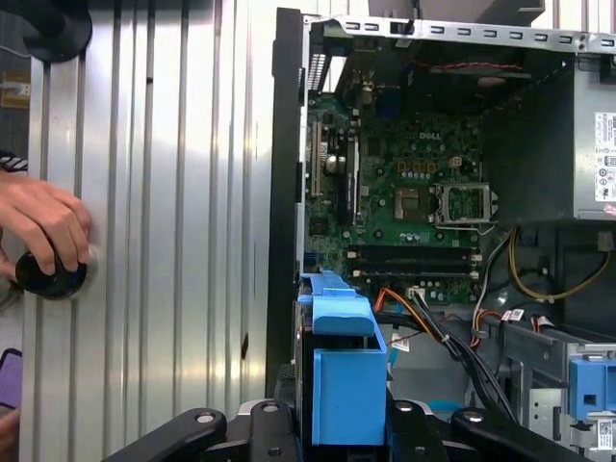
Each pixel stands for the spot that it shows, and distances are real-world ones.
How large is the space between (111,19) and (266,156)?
0.823 feet

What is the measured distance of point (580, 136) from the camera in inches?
12.79

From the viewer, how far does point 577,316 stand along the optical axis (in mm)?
435

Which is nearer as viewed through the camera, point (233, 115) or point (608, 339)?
point (608, 339)

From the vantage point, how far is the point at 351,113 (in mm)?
396

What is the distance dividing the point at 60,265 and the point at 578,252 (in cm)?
57.9

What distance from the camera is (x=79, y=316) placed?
17.49 inches

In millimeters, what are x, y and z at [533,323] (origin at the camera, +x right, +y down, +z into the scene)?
(244, 95, 405)

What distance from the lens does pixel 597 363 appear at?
309 mm

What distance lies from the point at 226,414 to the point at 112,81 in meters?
0.422

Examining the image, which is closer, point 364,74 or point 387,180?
point 364,74

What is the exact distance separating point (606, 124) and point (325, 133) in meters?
0.267

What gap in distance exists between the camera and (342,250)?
1.474 ft

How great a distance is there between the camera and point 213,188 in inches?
18.23

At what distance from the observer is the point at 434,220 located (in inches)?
17.90

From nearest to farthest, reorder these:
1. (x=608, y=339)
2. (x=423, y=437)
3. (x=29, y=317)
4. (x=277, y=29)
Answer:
(x=423, y=437)
(x=277, y=29)
(x=608, y=339)
(x=29, y=317)

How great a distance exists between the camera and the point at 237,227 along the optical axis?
1.512 ft

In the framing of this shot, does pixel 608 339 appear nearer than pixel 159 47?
Yes

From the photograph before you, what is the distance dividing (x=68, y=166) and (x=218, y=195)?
0.592ft

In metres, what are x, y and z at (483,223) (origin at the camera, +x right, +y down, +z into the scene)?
(0.207, -0.014, 0.443)

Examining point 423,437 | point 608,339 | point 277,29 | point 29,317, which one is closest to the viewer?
point 423,437

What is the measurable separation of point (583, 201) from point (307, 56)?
0.263 metres

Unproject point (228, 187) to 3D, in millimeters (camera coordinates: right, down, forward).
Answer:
(-94, -59, 464)
